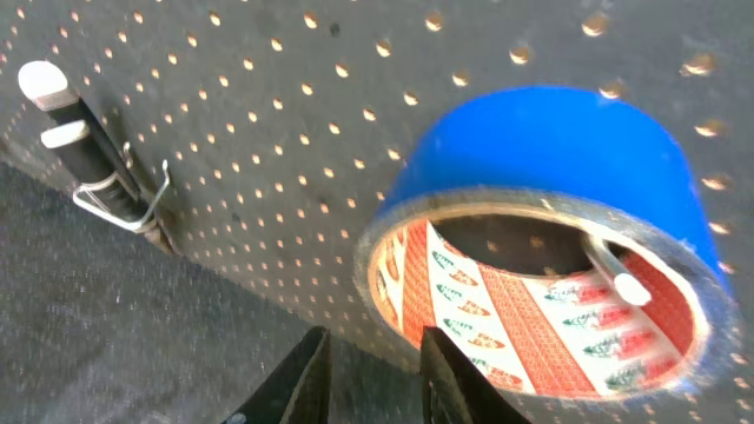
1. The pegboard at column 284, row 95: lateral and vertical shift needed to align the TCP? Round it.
0.04m to the left, 0.04m up
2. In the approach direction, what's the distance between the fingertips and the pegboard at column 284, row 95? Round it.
0.08m
